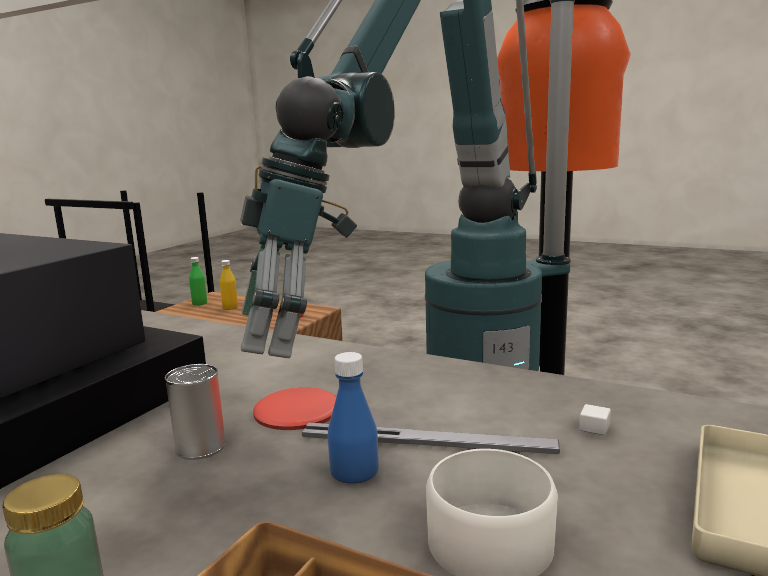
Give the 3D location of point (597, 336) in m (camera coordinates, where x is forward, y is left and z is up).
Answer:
(3.793, -1.316, -0.299)

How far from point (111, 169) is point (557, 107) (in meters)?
5.964

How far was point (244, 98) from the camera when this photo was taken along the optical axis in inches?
319.31

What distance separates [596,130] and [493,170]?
3.143 feet

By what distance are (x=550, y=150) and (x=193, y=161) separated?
658.1 cm

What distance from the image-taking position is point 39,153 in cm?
573.8

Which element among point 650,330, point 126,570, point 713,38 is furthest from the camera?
point 713,38

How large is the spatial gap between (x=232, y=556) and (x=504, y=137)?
1.135 meters

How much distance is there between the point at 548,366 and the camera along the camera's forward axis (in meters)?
2.527

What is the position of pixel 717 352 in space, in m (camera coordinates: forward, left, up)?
(3.472, -1.882, -0.364)

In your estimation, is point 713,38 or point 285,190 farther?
point 713,38

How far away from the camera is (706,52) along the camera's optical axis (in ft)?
18.755

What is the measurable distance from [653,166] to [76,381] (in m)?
6.371

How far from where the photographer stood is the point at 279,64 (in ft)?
26.000

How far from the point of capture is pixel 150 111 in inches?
267.82

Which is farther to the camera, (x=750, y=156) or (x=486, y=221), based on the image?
(x=750, y=156)

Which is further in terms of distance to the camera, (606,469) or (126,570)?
(606,469)

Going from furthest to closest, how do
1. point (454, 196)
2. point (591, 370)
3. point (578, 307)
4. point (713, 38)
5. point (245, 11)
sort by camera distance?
1. point (245, 11)
2. point (454, 196)
3. point (713, 38)
4. point (578, 307)
5. point (591, 370)

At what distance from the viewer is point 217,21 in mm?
7562

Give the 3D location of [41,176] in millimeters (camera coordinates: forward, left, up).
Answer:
(5775, 3214, 1046)

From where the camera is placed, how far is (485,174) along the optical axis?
54.43 inches

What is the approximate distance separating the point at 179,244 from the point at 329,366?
6.860 m

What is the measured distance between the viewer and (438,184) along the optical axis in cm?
729.6
